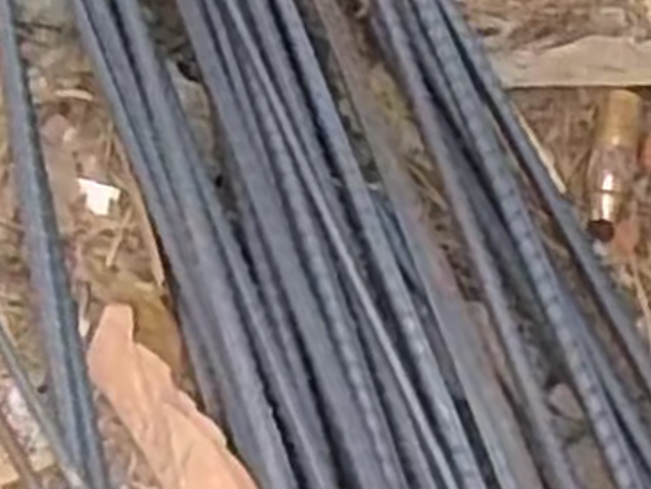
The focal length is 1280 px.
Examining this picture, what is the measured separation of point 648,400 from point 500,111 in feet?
0.480

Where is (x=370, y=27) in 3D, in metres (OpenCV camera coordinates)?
(0.021, -0.101, 0.590)

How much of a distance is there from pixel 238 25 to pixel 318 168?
74 millimetres

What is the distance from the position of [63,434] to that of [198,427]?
0.183ft

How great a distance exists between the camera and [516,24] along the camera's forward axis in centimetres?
60.0

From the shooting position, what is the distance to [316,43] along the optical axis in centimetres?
58.1

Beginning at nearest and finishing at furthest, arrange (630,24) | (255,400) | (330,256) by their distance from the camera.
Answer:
1. (255,400)
2. (330,256)
3. (630,24)

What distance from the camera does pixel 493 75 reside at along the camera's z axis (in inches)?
23.04

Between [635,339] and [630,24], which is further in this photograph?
[630,24]

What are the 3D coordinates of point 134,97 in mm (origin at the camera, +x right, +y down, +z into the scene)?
(-80, -62, 538)

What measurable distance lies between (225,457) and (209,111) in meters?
0.155

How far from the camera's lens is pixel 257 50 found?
1.836 feet

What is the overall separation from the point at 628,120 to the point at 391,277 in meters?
0.142

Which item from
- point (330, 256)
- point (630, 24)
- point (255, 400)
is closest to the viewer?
point (255, 400)

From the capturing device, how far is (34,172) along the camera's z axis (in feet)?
1.729

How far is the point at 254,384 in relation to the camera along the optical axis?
47.8 centimetres

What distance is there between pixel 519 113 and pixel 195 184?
16.2 centimetres

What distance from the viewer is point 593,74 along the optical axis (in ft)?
1.854

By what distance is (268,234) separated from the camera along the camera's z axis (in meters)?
0.523

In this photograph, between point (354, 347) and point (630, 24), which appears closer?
point (354, 347)

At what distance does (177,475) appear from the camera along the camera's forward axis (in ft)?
1.672

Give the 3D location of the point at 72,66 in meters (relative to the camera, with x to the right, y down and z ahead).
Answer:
(-0.117, -0.083, 0.596)
